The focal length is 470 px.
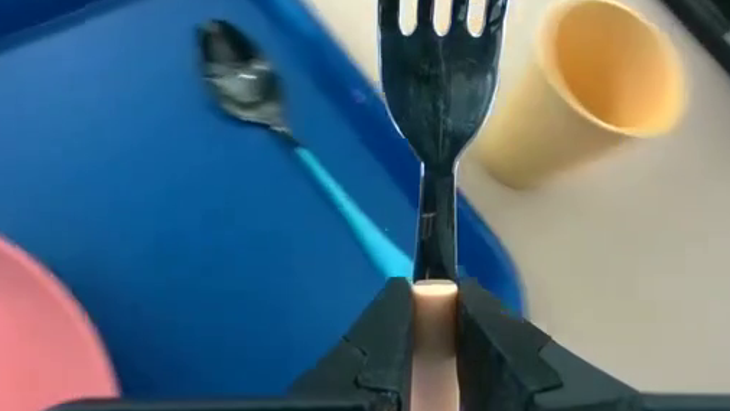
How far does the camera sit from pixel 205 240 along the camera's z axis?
0.273 m

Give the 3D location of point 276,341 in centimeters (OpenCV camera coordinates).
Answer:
(-4.9, 7.6, 26.2)

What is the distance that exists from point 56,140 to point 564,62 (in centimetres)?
29.5

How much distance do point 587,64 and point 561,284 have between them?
0.466 ft

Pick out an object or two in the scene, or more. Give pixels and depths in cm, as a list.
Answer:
- large flat blue rectangular tray [126, 201]: 27.1 cm
- blue-handled spoon [251, 93]: 30.0 cm
- slim silver-tined fork [437, 61]: 10.2 cm

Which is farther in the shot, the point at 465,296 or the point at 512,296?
the point at 512,296

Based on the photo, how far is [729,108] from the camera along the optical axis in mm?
395

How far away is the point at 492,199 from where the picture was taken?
0.318 meters

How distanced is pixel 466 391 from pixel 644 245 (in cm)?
30.4

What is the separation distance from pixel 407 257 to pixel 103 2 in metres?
0.253

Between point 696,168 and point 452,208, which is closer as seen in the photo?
point 452,208

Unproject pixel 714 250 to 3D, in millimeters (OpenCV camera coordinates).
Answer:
(269, 34, 342)

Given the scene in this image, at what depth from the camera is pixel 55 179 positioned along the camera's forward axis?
268 millimetres

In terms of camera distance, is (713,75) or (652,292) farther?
(713,75)

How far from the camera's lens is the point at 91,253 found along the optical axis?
0.849 feet

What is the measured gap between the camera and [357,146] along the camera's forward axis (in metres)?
0.309

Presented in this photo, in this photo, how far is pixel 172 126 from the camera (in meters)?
0.291

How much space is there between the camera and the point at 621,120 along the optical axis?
25.1cm
